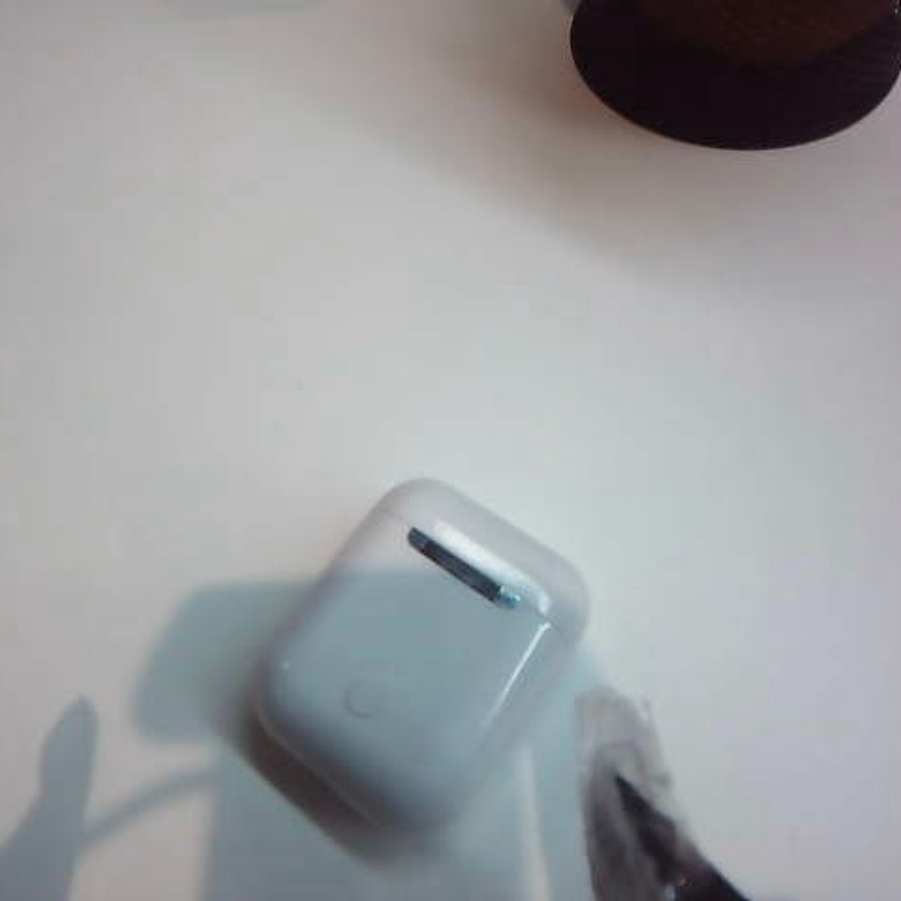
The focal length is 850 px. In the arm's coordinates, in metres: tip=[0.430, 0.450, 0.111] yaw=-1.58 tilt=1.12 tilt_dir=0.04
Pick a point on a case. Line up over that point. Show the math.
Case: at (423, 648)
Going straight down, the gripper lands at: (315, 854)
Gap right in the image ≈ 0.020 m
Gap up in the image ≈ 0.028 m
Image right, in the arm's axes = (cos(yaw), sin(yaw)) = (cos(-1.58), sin(-1.58)) = (-0.009, -1.000)
Image up, in the arm's axes = (-sin(yaw), cos(yaw)) = (1.000, -0.009)
Move = gap right * image right + gap up * image up = 0.020 * (-0.009, -1.000) + 0.028 * (1.000, -0.009) = (0.028, -0.020) m
New position = tip + move = (0.430, 0.450) + (0.028, -0.020) = (0.458, 0.430) m
Length of the move = sqrt(0.028^2 + (-0.020)^2) = 0.034 m
Lined up already (within 0.02 m)? 0.034 >= 0.02, so no
